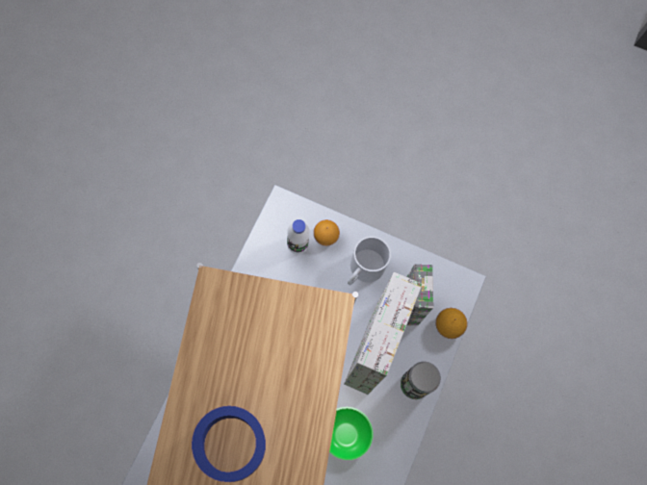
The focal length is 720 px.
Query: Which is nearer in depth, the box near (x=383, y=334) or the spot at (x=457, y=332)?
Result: the box near (x=383, y=334)
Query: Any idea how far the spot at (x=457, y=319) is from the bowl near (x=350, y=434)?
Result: 0.34 m
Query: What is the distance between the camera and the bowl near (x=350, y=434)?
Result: 1.57 m
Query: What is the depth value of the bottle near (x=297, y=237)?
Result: 1.60 m
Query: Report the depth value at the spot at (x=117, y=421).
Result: 2.20 m
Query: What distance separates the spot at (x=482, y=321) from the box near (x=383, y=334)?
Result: 1.11 m
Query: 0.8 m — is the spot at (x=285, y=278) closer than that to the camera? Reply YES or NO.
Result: NO
